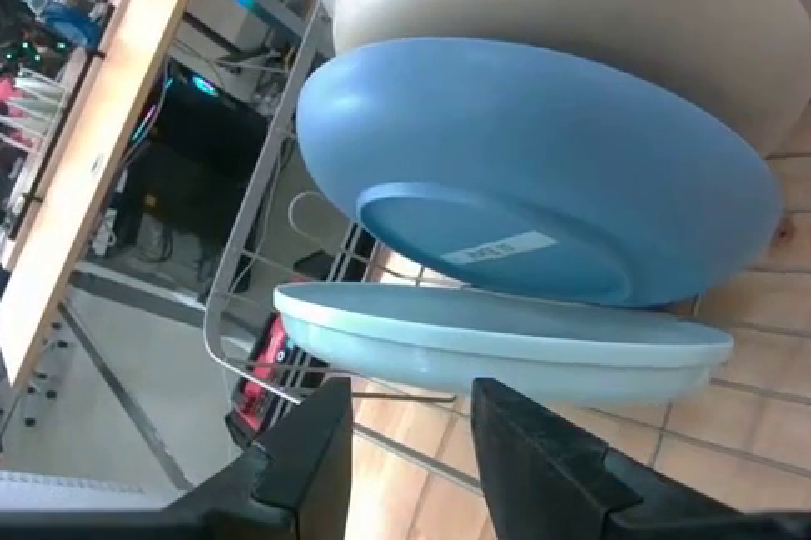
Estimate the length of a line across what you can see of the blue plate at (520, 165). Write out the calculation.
Actual span ≈ 16.4 cm
Opposite edges: (298, 125), (776, 221)
Span in the image = √((776 - 298)² + (221 - 125)²) = 488 px
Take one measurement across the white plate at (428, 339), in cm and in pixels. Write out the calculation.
Actual span ≈ 14.4 cm
Opposite edges: (285, 326), (718, 364)
Span in the image = √((718 - 285)² + (364 - 326)²) = 435 px
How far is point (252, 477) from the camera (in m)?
0.07
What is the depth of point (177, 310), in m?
2.07
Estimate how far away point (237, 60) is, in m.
2.84
